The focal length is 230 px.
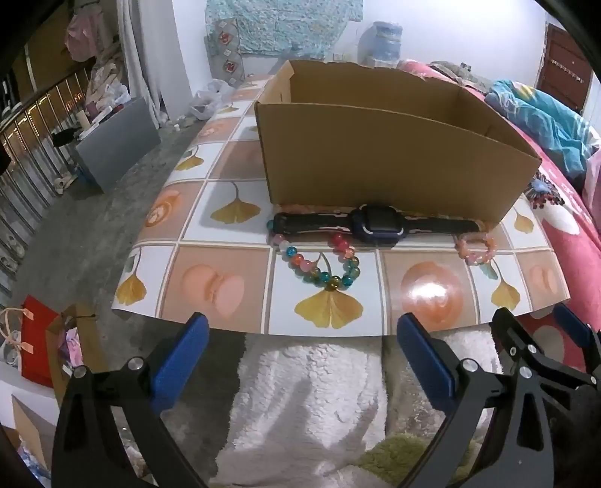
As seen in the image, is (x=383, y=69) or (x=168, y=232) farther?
(x=383, y=69)

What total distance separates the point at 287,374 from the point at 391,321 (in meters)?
0.093

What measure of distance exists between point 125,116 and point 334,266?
1583 mm

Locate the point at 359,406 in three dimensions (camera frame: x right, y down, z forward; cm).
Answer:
(4.6, 12.1, 15.0)

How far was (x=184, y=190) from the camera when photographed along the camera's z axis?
0.262 meters

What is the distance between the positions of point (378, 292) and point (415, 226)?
84 millimetres

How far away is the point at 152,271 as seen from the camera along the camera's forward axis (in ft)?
0.651

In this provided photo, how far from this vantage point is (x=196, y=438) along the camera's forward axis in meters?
0.469

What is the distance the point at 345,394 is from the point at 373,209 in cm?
16.9

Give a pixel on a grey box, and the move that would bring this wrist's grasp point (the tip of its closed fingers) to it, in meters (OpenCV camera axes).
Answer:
(117, 146), offset (-1.141, -0.698, 0.855)

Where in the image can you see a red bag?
(38,338)

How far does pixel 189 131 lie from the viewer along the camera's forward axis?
1.343 meters

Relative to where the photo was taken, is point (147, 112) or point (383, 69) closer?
point (383, 69)

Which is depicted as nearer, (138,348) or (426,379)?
(426,379)

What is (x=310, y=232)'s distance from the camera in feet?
0.729

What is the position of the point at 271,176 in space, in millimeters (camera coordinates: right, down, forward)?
(-29, -74, 215)

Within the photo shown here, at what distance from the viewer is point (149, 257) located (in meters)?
0.207

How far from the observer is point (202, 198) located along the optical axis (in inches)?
9.93

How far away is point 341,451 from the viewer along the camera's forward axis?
0.129m

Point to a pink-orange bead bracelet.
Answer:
[475,248]

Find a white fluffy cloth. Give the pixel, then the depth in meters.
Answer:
(312, 398), 0.151 meters

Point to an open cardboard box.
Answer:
(376, 150)

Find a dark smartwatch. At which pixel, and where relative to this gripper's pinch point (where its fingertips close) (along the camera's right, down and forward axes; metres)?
[376,225], offset (0.070, -0.060, 0.075)
